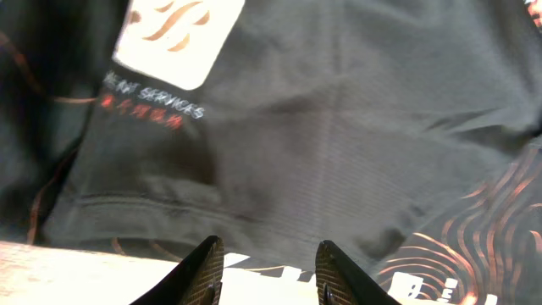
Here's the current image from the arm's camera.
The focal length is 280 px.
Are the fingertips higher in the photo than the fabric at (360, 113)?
no
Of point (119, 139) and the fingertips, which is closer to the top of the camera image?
point (119, 139)
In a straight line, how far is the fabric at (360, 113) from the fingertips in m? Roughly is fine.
0.07
